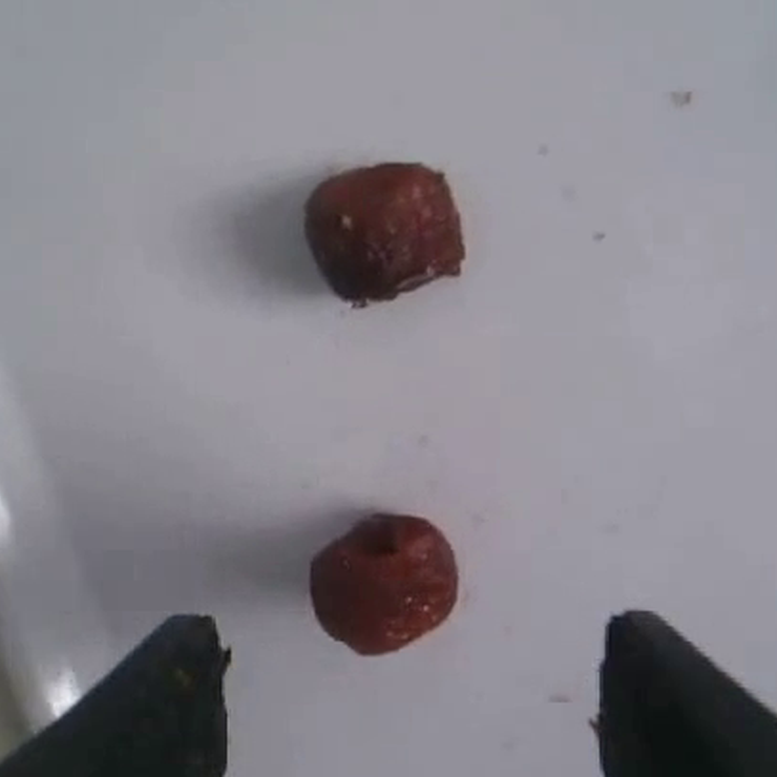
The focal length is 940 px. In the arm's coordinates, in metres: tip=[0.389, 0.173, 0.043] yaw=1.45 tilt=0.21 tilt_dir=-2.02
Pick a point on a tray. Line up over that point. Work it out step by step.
Tray: at (707, 390)
Spot straight below the gripper: (469, 517)
Error right in the image ≈ 0.039 m
Error up in the image ≈ 0.026 m
Image right, in the arm's axes = (cos(yaw), sin(yaw)) = (cos(1.45), sin(1.45)) = (0.121, 0.993)
Image up, in the arm's axes = (-sin(yaw), cos(yaw)) = (-0.993, 0.121)
Move = error right × image right + error up × image up = 0.039 × (0.121, 0.993) + 0.026 × (-0.993, 0.121) = (-0.021, 0.042) m
Target = tip + move = (0.389, 0.173) + (-0.021, 0.042) = (0.368, 0.215) m
Distance to move = √((-0.021)² + 0.042²) = 0.047 m
Lined up already (within 0.02 m)? 0.047 ≥ 0.02, so no
